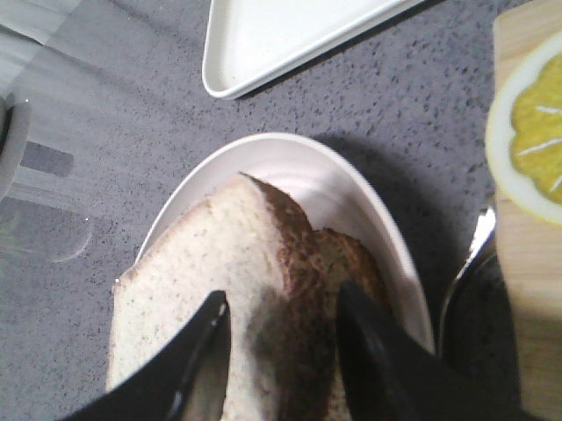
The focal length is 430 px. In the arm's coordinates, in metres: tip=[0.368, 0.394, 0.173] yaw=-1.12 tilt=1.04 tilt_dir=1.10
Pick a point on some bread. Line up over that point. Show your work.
Bread: pixel (247, 243)
Going straight down, the gripper lands at: (289, 319)
Error right in the image ≈ -0.010 m
Error up in the image ≈ 0.023 m
Image right, in the arm's axes = (cos(yaw), sin(yaw)) = (cos(-1.12), sin(-1.12)) = (0.436, -0.900)
Image up, in the arm's axes = (-sin(yaw), cos(yaw)) = (0.900, 0.436)
Move = error right × image right + error up × image up = -0.010 × (0.436, -0.900) + 0.023 × (0.900, 0.436) = (0.016, 0.019) m
Target = tip + move = (0.368, 0.394) + (0.016, 0.019) = (0.384, 0.413) m
Length of the move = √(0.016² + 0.019²) = 0.025 m
Lined up already (within 0.02 m)? 0.025 ≥ 0.02, so no
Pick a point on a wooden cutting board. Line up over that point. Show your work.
Wooden cutting board: pixel (529, 243)
Going straight down, the gripper lands at: (289, 319)
Error right in the image ≈ 0.052 m
Error up in the image ≈ 0.016 m
Image right, in the arm's axes = (cos(yaw), sin(yaw)) = (cos(-1.12), sin(-1.12)) = (0.436, -0.900)
Image up, in the arm's axes = (-sin(yaw), cos(yaw)) = (0.900, 0.436)
Move = error right × image right + error up × image up = 0.052 × (0.436, -0.900) + 0.016 × (0.900, 0.436) = (0.037, -0.040) m
Target = tip + move = (0.368, 0.394) + (0.037, -0.040) = (0.405, 0.354) m
Length of the move = √(0.037² + (-0.040)²) = 0.054 m
Lined up already (within 0.02 m)? 0.054 ≥ 0.02, so no
